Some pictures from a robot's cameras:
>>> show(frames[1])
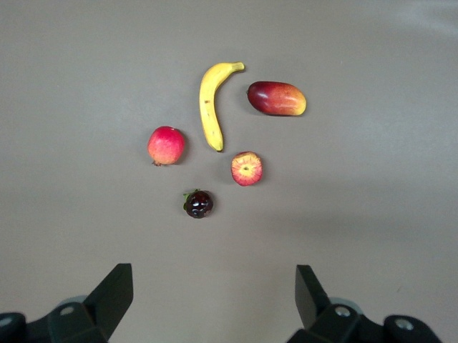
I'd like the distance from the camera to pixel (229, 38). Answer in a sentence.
Seen from the camera, pixel (229, 38) lies at a depth of 591 mm.
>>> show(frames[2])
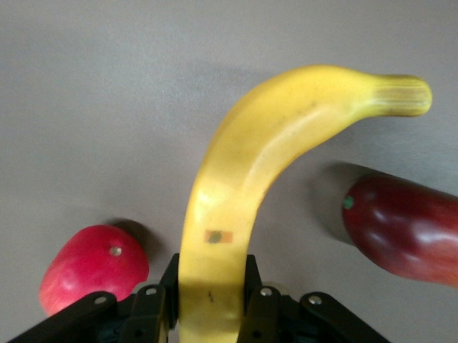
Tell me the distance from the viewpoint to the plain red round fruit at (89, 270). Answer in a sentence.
The plain red round fruit at (89, 270) appears at a camera distance of 195 mm.
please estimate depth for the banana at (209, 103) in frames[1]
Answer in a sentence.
The distance between the camera and the banana at (209, 103) in frames[1] comes out to 572 mm.
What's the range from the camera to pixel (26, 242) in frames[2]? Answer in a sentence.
The z-distance from the camera to pixel (26, 242) in frames[2] is 267 mm.
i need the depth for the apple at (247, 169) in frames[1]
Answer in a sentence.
The estimated depth of the apple at (247, 169) in frames[1] from the camera is 558 mm.
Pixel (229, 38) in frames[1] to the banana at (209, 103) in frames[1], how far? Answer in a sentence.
As the crow flies, pixel (229, 38) in frames[1] to the banana at (209, 103) in frames[1] is 152 mm.
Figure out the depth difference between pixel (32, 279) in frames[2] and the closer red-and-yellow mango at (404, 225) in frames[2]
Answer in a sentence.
From the viewpoint, pixel (32, 279) in frames[2] is farther than the red-and-yellow mango at (404, 225) in frames[2] by approximately 105 mm.
